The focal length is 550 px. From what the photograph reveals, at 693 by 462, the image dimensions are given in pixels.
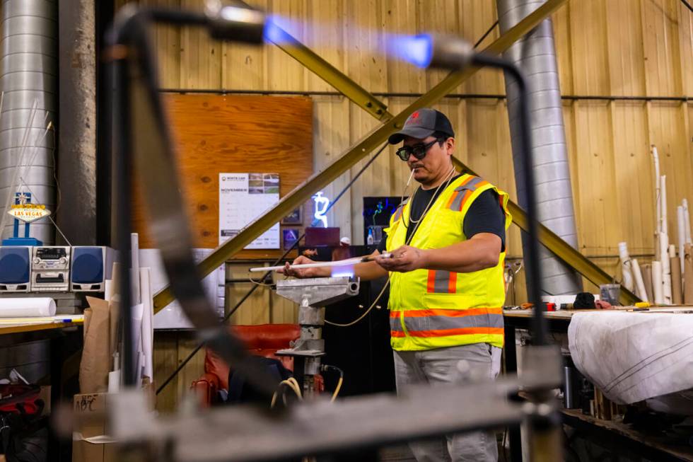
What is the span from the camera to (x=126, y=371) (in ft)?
1.81

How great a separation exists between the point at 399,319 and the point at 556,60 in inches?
141

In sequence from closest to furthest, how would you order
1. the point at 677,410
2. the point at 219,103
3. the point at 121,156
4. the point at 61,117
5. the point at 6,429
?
1. the point at 121,156
2. the point at 677,410
3. the point at 6,429
4. the point at 61,117
5. the point at 219,103

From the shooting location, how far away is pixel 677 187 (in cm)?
527

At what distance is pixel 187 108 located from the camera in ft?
15.6

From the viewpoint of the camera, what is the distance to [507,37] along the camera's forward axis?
13.3 feet

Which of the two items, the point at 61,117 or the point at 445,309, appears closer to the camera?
the point at 445,309

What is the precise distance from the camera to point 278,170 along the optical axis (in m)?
4.79

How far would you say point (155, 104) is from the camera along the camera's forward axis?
0.49 metres

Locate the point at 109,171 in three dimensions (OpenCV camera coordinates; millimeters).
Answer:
(-1845, -462, 4258)

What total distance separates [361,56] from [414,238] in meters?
3.45

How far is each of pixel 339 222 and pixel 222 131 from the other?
1288 millimetres

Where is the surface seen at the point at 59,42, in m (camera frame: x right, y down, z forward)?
(-2.07, -1.36, 3.95)

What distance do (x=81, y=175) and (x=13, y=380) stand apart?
1.50 metres

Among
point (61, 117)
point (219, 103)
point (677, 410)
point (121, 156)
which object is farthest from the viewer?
point (219, 103)

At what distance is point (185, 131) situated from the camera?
4750mm

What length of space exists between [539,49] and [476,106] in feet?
2.83

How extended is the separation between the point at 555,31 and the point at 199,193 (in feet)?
12.1

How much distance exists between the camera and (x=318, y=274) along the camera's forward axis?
6.75ft

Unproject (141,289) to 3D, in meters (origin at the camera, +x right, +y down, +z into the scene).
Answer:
(-1.14, 0.32, 3.04)

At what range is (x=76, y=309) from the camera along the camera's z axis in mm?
3273

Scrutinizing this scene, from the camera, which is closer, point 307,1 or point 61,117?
point 61,117
